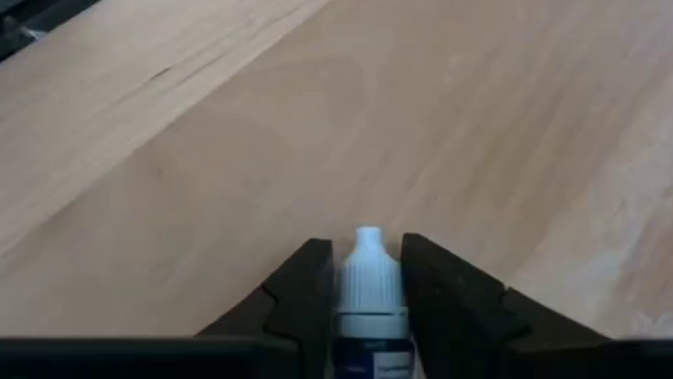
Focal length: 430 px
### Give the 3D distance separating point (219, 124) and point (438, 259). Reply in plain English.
I'd say 6 centimeters.

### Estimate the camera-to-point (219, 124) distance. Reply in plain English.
10 centimeters.

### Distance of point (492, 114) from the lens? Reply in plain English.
Its depth is about 11 centimeters.

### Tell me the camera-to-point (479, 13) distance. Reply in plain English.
Looks like 11 centimeters.

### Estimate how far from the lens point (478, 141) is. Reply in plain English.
Maybe 10 centimeters.

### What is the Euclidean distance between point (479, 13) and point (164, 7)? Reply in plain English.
Somewhere around 8 centimeters.

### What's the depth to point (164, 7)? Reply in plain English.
Its depth is about 10 centimeters.

